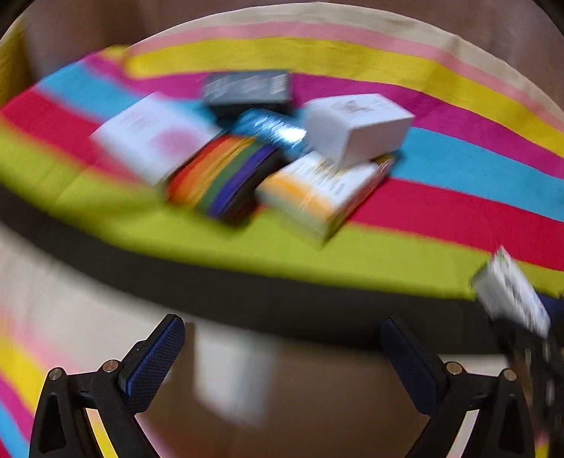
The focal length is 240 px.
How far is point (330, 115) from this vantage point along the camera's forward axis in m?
0.126

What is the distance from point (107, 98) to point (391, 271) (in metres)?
0.306

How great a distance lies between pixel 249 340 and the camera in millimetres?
106

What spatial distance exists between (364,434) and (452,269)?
4.51 inches

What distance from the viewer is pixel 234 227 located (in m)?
0.155

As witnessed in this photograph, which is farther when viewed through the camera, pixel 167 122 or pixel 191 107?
pixel 191 107

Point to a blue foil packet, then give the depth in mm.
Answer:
(271,129), 167 mm

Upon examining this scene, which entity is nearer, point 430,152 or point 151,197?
point 151,197

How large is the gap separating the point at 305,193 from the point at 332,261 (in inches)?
1.68

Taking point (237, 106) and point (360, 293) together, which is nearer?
point (360, 293)

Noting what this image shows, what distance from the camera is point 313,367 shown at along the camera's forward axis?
0.096m

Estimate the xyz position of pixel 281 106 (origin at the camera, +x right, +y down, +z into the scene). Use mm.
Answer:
(-1, -99, 170)

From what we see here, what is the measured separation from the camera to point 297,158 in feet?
0.521

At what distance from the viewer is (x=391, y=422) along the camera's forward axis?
74mm

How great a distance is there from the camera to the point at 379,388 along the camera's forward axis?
0.282ft

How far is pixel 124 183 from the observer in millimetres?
153

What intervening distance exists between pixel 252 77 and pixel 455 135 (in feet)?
0.655

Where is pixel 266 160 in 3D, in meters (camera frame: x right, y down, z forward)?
(-0.010, -0.045, 0.149)
